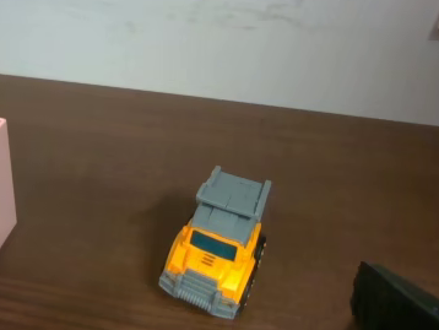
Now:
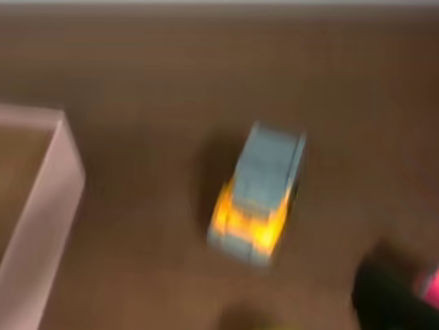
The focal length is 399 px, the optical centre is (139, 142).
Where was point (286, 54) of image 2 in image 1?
[239, 136]
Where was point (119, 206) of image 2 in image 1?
[54, 250]
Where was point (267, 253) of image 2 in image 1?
[235, 300]
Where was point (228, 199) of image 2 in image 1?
[187, 234]
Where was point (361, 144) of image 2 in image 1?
[320, 212]
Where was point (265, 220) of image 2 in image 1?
[232, 256]
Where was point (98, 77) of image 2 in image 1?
[49, 134]
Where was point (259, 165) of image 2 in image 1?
[222, 196]
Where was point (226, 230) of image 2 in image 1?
[184, 267]
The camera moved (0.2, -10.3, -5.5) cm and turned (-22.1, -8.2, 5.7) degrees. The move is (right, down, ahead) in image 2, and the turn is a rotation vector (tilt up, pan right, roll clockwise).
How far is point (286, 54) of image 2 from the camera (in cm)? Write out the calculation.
Match in image 1: (239, 136)
Lens distortion: small
Corrected for the turn = (239, 136) rotated by (22.1, 8.2, -5.7) degrees = (306, -47)
Parallax in y = -47 - 54 = -101 px
Pixels from centre = -47 - 142 = -189 px
Depth = (focal length × move down - pixels from centre × move ahead) / parallax = (399 × (-10.3) - (-189) × (-5.5)) / (-101) = (-4109.7 - 1039.5) / (-101) = -5149.2 / (-101) = 51.0 cm
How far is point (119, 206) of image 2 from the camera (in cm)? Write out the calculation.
Match in image 1: (54, 250)
Lens distortion: small
Corrected for the turn = (54, 250) rotated by (22.1, 8.2, -5.7) degrees = (118, 98)
Parallax in y = 98 - 206 = -108 px
Pixels from centre = 98 - 142 = -44 px
Depth = (focal length × move down - pixels from centre × move ahead) / parallax = (399 × (-10.3) - (-44) × (-5.5)) / (-108) = (-4109.7 - 242) / (-108) = -4351.7 / (-108) = 40.3 cm
